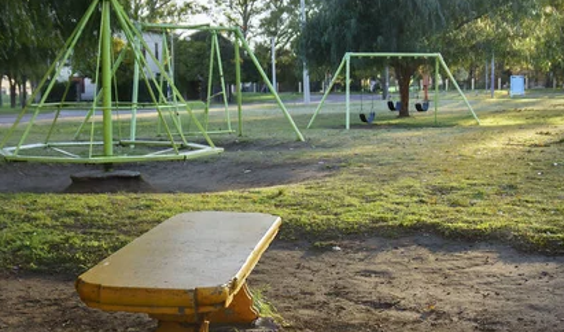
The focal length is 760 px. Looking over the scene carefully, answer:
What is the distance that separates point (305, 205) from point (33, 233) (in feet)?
8.31

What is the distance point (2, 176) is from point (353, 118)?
647 inches

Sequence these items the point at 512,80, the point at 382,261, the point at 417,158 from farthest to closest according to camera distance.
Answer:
1. the point at 512,80
2. the point at 417,158
3. the point at 382,261

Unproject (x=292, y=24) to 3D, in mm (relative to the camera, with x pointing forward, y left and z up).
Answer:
(27647, -399, 5133)

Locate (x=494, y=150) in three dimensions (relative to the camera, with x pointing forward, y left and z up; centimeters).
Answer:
(1274, -356, 26)

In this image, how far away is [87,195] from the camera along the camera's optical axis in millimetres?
8122

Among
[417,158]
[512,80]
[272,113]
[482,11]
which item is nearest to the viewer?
[417,158]

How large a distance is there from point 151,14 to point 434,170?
105 ft

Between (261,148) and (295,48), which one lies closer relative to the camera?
(261,148)

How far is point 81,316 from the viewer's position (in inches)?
164

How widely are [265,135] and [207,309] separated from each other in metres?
15.5

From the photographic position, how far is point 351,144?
14711 mm

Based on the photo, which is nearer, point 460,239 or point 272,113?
point 460,239

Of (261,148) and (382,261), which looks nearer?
(382,261)

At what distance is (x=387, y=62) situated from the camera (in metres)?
24.5

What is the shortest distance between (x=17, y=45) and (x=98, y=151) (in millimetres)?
4432

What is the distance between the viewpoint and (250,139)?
16.4 meters

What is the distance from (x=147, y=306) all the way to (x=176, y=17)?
137ft

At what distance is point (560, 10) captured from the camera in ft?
154

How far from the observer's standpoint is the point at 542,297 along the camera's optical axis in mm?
4450

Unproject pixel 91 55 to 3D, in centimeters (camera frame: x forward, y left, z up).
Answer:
(1343, 335, 194)

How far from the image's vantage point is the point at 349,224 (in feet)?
20.7

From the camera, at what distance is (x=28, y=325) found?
402 cm
